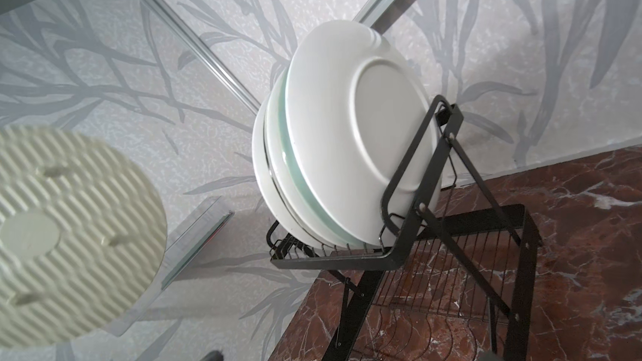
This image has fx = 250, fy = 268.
How wide is the white plate near 355,98, so I know how far to open the claw?
[1] 109 millimeters
[2] 52 millimeters
[1] 109 millimeters
distance from camera to the white plate near 355,98?
[1] 86 millimeters
[2] 130 millimeters
[3] 196 millimeters
[4] 296 millimeters
[3] 196 millimeters
